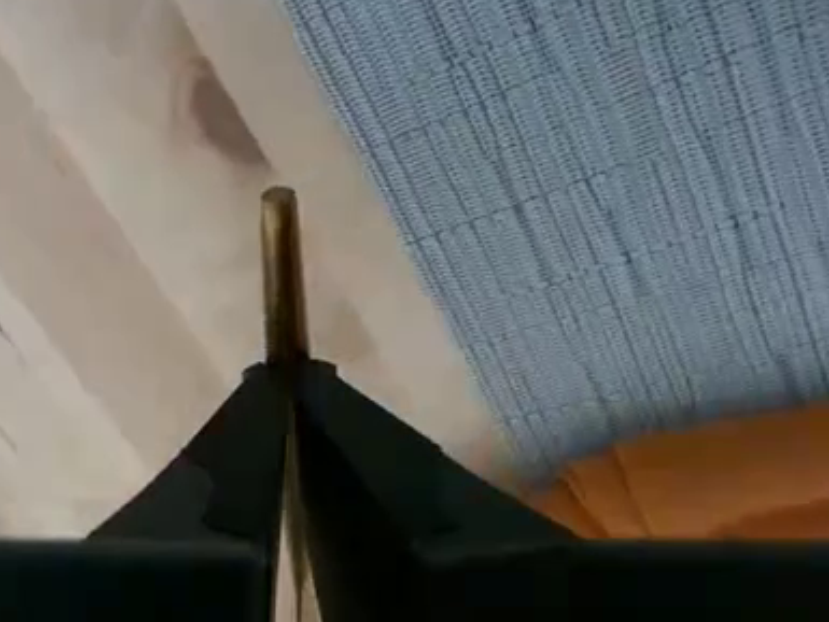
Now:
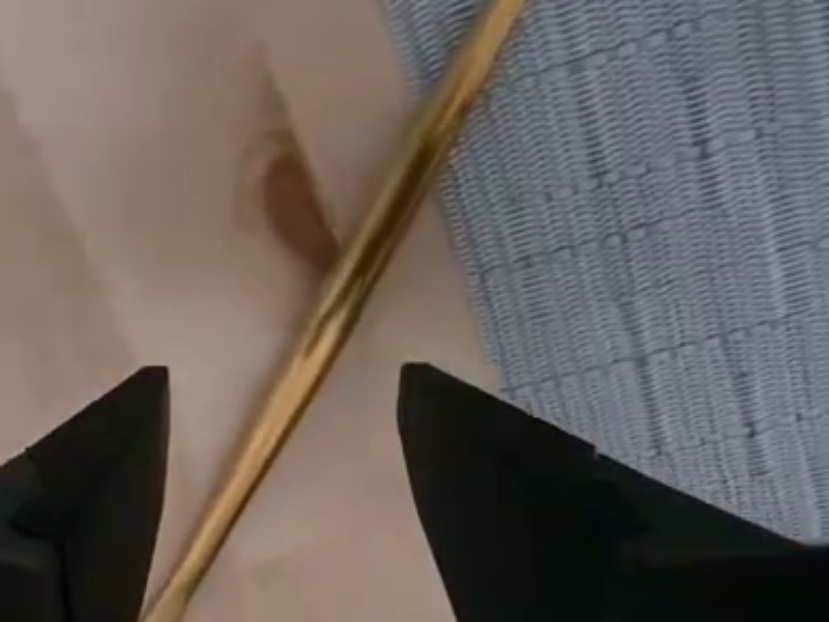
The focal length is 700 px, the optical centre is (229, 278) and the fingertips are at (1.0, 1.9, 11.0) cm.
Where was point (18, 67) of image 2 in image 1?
[10, 43]
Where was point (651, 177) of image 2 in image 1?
[495, 52]
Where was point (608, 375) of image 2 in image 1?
[494, 222]
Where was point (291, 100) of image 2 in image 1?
[199, 33]
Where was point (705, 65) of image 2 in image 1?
out of view
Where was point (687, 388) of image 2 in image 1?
[564, 227]
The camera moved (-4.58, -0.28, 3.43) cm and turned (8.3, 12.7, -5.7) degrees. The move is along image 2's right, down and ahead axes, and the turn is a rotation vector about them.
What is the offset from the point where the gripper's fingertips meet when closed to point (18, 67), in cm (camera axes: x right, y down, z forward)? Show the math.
Same point in image 1: (10, 43)
Lens distortion: small
Corrected for the turn = (10, 43) rotated by (-8.3, -12.7, 5.7) degrees = (-141, 105)
Parallax in x = -141 − 18 = -159 px
Pixels from centre = -141 − 229 = -370 px
Depth = (focal length × move right − pixels from centre × move ahead) / parallax = (700 × (-4.58) − (-370) × 3.43) / (-159) = (-3206 − (-1269.1)) / (-159) = -1936.9 / (-159) = 12.2 cm
Right of the camera = (x − centre x) × depth / focal length = (18 − 229) × 12.2 / 700 = -3.7 cm
Down from the camera = (y − centre y) × depth / focal length = (67 − 278) × 12.2 / 700 = -3.7 cm
From the fingertips = (right, down, depth) − fingertips = (-3.7, -3.7, 12.2) − (1.0, 1.9, 11.0) = (-4.7, -5.6, 1.2) cm
Is that point where the fingertips would close? no
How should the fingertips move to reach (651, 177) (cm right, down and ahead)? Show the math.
Same point in image 1: (495, 52)
Lens distortion: small
Corrected for the turn = (495, 52) rotated by (-8.3, -12.7, 5.7) degrees = (337, 187)
Parallax in x = 337 − 651 = -314 px
Pixels from centre = 337 − 229 = 108 px
Depth = (focal length × move right − pixels from centre × move ahead) / parallax = (700 × (-4.58) − 108 × 3.43) / (-314) = (-3206 − 370.44) / (-314) = -3576.44 / (-314) = 11.4 cm
Right of the camera = (x − centre x) × depth / focal length = (651 − 229) × 11.4 / 700 = 6.9 cm
Down from the camera = (y − centre y) × depth / focal length = (177 − 278) × 11.4 / 700 = -1.6 cm
From the fingertips = (right, down, depth) − fingertips = (6.9, -1.6, 11.4) − (1.0, 1.9, 11.0) = (5.9, -3.5, 0.4) cm
Is that point where the fingertips would close? no
